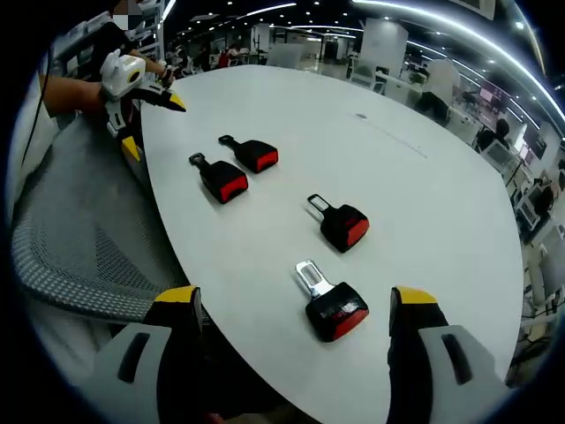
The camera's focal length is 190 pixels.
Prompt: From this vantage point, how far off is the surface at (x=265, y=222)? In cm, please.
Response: I'd estimate 24.8 centimetres.

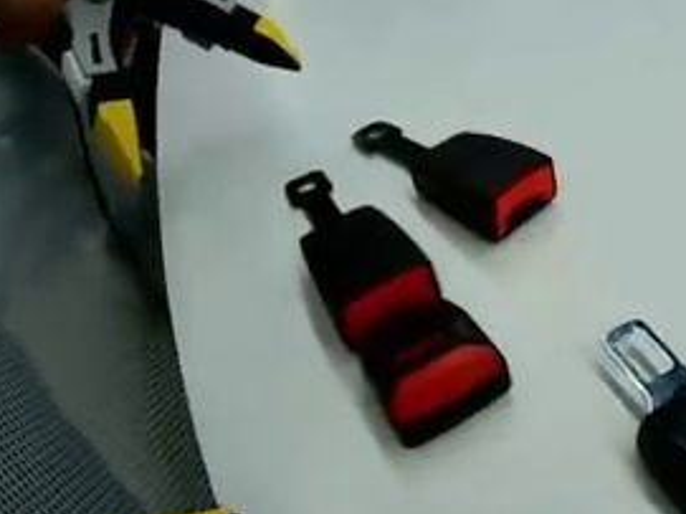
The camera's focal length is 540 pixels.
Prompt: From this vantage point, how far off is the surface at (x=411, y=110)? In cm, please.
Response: I'd estimate 41.5 centimetres.

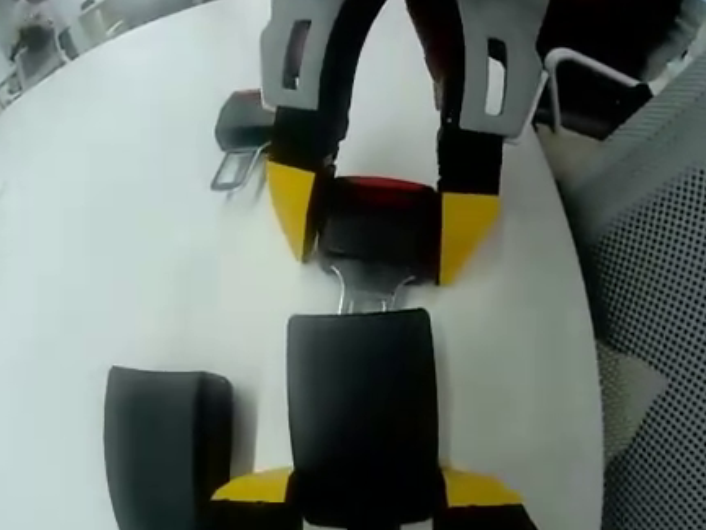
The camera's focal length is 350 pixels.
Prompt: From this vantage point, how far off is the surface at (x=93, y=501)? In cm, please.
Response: I'd estimate 10.1 centimetres.

